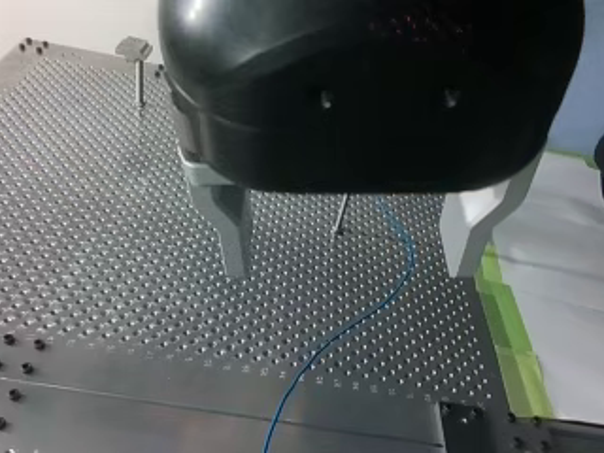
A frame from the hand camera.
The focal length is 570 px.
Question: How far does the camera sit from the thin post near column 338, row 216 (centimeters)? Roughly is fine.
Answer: 80 cm

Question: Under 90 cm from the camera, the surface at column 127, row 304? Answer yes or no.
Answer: yes

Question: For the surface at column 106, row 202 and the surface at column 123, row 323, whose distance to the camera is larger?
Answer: the surface at column 106, row 202

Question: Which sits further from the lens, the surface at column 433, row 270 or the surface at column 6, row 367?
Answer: the surface at column 433, row 270

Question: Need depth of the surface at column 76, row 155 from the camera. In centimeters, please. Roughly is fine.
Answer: 83 cm

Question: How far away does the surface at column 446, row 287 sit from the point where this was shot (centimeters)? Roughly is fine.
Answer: 76 cm

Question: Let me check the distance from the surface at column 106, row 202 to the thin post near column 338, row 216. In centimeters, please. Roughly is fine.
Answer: 31 cm

